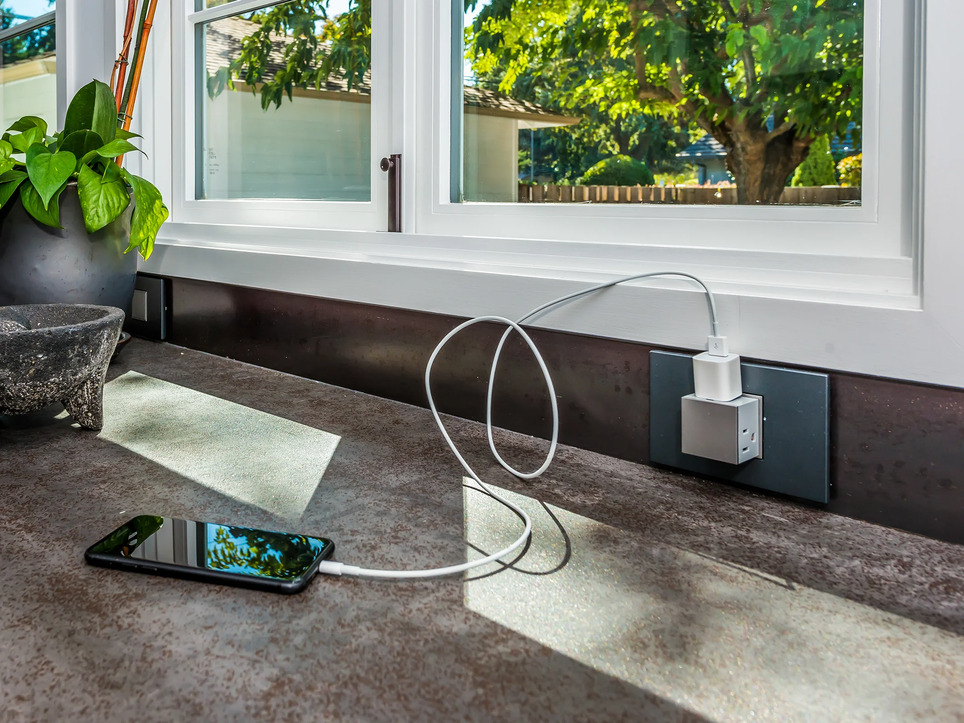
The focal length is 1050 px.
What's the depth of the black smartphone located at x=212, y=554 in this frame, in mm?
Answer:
592 mm
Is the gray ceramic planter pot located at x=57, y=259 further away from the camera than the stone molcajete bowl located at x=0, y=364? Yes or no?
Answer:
yes
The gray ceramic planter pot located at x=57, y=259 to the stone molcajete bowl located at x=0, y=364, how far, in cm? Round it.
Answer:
38 cm
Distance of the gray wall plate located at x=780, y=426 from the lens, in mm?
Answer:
687 mm
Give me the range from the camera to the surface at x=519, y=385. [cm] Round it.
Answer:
86 cm
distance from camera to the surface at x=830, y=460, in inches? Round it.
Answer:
26 in
